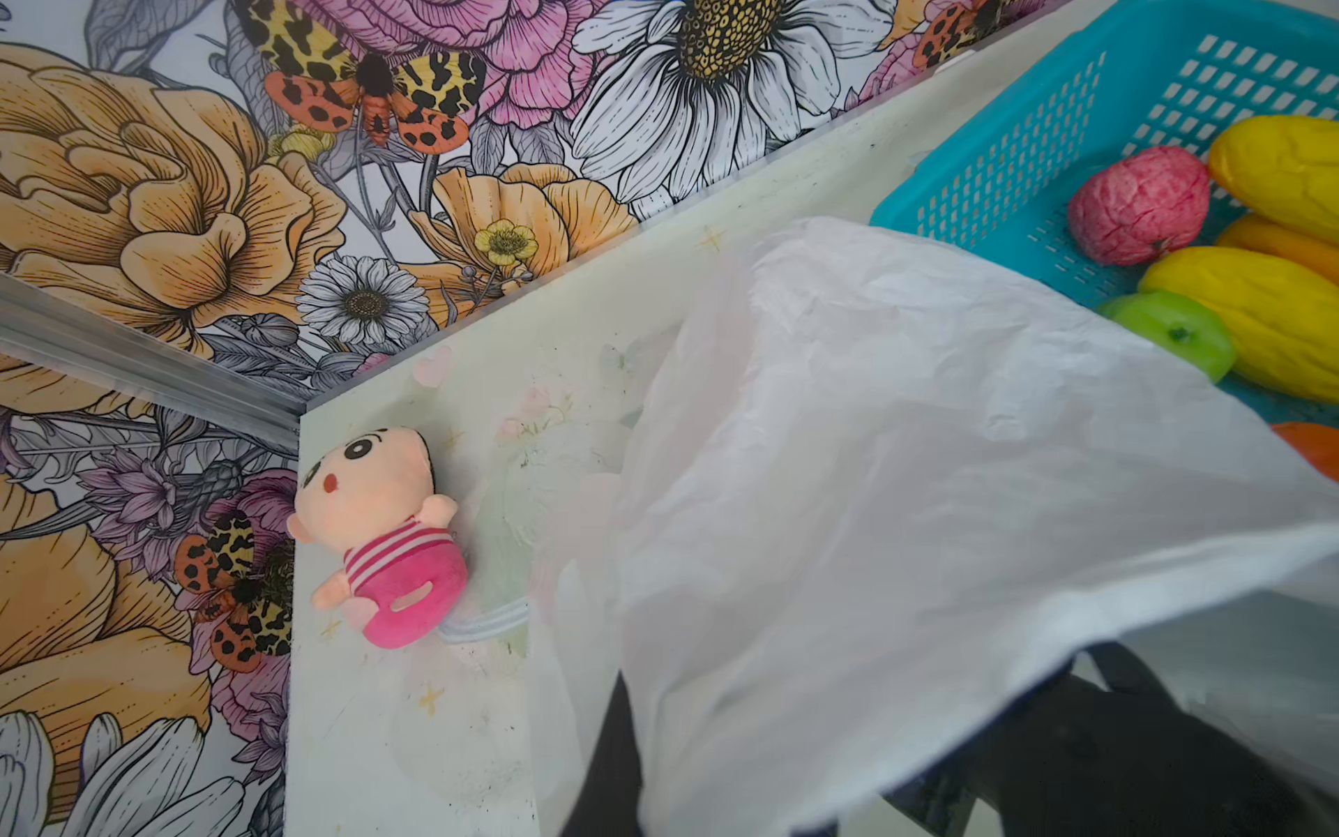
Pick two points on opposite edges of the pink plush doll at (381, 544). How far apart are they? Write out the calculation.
Actual span ≈ 16.5 cm
Opposite edges: (348, 443), (414, 640)
Apparent span = √((414 - 348)² + (640 - 443)²) = 208 px
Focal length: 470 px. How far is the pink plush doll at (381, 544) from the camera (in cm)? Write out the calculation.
Distance from the camera = focal length × actual span / apparent span = 470 × 16.5 / 208 = 37.3 cm
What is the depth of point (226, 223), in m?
0.402
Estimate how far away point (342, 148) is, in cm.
38.6
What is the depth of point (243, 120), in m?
0.350
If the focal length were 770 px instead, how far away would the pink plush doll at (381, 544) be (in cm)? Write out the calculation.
Distance from the camera = focal length × actual span / apparent span = 770 × 16.5 / 208 = 61.1 cm
